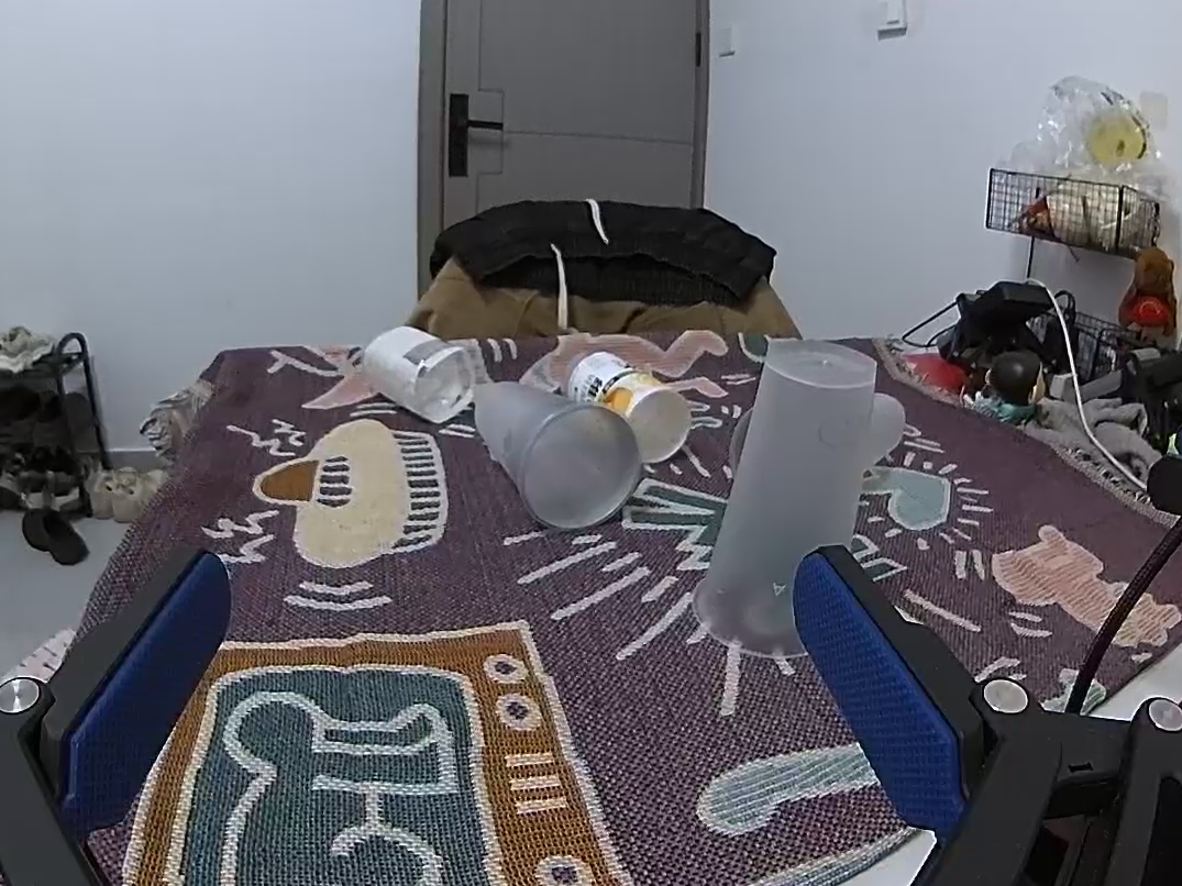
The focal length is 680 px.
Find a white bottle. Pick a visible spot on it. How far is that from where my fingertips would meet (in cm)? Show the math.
Where the fingertips would meet: at (506, 527), depth ≈ 13.1 cm
White bottle: at (418, 372), depth ≈ 58.3 cm
Forward = object depth − fingertip depth = 58.3 − 13.1 = 45.2 cm
Right of the fingertips ≈ -7.7 cm
Down from the fingertips ≈ -1.7 cm
Total distance = √(forward² + right² + down²) = √(45.2² + (-7.7)² + (-1.7)²) = 45.9 cm
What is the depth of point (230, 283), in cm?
183.4
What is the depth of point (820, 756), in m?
0.238
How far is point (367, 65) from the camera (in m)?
1.744
